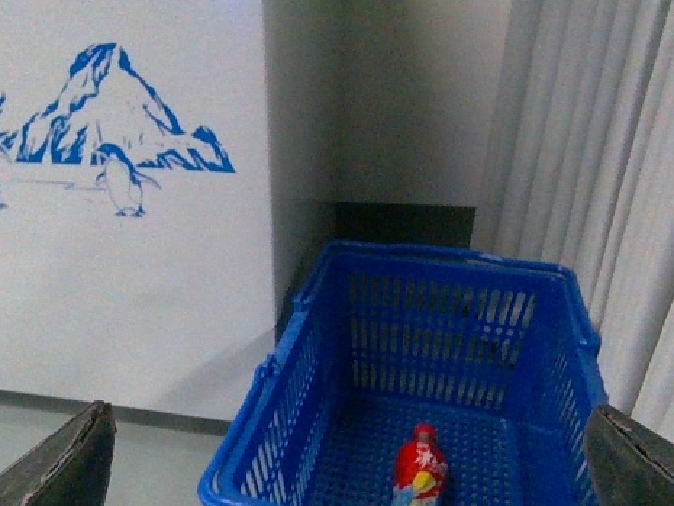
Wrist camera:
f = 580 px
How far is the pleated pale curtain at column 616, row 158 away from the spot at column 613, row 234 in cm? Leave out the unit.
8.3
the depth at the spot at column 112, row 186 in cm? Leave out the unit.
60.2
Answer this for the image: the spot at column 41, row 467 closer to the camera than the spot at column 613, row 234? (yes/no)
Yes
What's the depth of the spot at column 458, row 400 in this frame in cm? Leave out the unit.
85.8
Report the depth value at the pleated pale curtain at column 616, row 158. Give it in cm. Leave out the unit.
66.4
